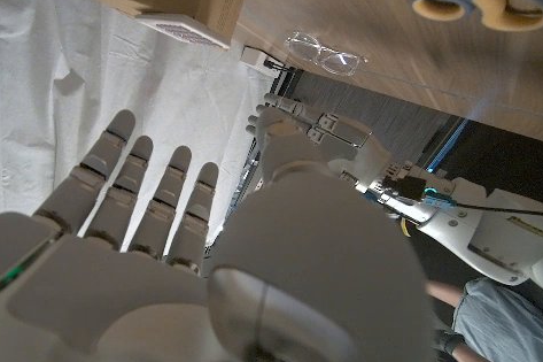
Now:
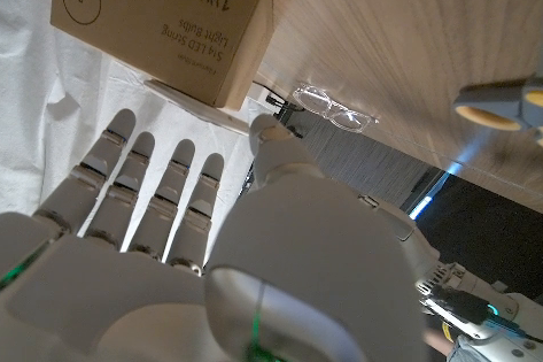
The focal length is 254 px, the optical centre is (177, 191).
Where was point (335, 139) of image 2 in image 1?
[343, 105]
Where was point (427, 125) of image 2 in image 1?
[407, 49]
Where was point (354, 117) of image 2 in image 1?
[344, 60]
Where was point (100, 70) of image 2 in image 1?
[100, 44]
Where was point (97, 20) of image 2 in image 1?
out of view
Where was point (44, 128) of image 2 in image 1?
[53, 103]
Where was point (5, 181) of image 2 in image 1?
[21, 157]
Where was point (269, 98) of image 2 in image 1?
[266, 62]
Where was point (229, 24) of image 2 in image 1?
out of view
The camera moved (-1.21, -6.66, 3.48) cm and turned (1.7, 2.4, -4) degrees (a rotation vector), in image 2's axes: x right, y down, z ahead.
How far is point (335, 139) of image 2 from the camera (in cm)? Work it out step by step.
Match in image 1: (343, 105)
Lens distortion: small, but non-square pixels can throw off triangulation
Estimated depth: about 182.0 cm
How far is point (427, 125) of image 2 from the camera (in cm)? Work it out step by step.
Match in image 1: (407, 49)
Lens distortion: small, but non-square pixels can throw off triangulation
Estimated depth: about 32.0 cm
